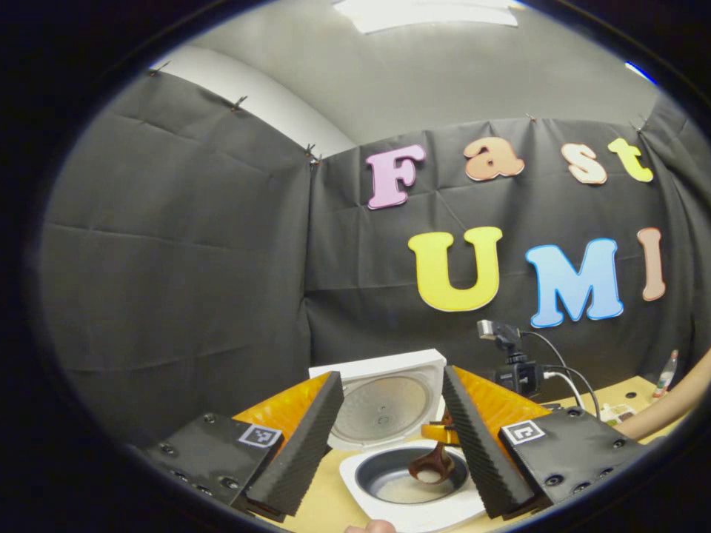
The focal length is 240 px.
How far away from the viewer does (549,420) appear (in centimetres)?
4.9

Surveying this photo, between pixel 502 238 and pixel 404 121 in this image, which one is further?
pixel 404 121

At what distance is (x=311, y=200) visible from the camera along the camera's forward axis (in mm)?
1200

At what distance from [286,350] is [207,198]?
754mm

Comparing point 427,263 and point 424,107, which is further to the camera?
point 424,107

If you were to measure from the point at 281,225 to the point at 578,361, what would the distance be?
4.543 feet

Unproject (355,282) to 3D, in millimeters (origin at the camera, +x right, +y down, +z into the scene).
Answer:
(-2, 75, 976)

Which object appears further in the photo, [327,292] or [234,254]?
[327,292]

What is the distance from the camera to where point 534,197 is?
2.168 ft

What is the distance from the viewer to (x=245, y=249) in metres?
0.857

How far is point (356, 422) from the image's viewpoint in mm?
363

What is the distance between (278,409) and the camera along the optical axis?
9.5 centimetres

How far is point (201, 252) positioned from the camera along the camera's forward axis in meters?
0.696

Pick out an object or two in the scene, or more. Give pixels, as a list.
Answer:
- white rice cooker (364, 474)
- wooden spoon (433, 464)

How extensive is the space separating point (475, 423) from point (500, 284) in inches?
30.54

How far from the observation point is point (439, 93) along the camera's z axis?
1.645 meters

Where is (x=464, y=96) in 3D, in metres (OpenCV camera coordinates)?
(0.994, -1.960, 1.595)

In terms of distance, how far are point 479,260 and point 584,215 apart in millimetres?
488
